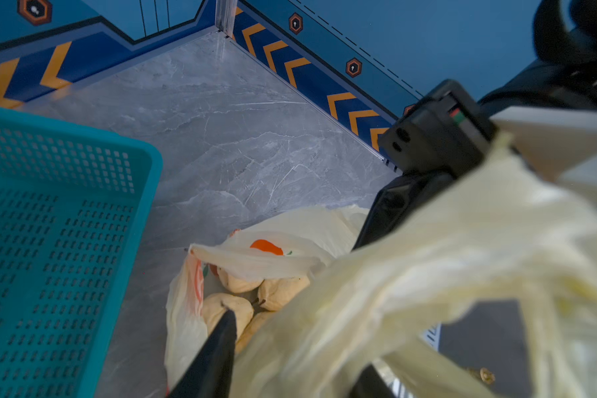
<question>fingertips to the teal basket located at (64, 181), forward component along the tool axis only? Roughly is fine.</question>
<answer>approximately 24 centimetres</answer>
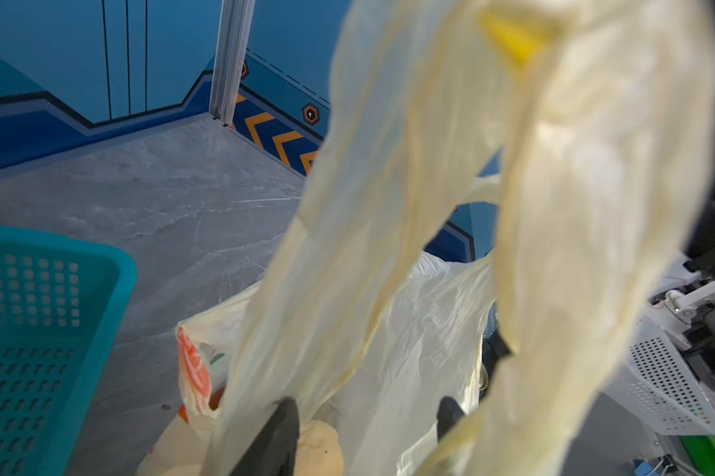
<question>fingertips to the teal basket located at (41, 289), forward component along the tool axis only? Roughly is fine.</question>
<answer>approximately 17 centimetres</answer>
